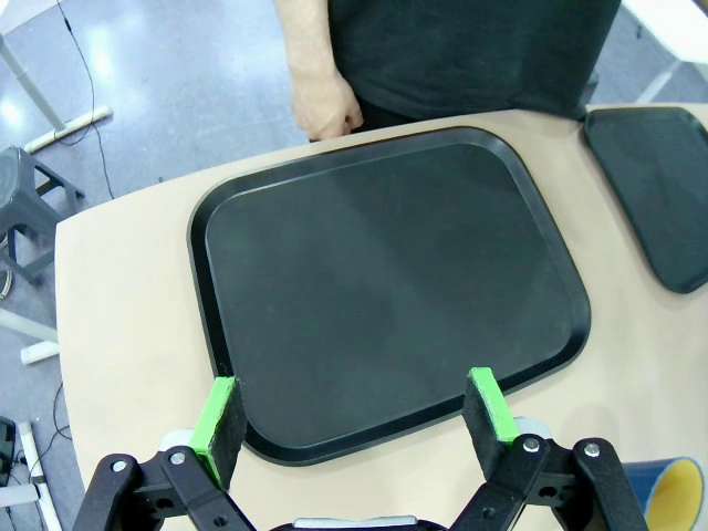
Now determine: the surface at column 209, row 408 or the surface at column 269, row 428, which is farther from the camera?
The surface at column 269, row 428

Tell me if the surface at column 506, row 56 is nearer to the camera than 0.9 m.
Yes

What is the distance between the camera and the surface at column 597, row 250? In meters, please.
0.379 m

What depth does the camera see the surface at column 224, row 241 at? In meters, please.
0.351 m

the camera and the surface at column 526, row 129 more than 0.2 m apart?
Yes

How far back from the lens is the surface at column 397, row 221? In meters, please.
0.368 m

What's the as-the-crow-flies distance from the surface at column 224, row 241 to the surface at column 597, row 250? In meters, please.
0.384 m

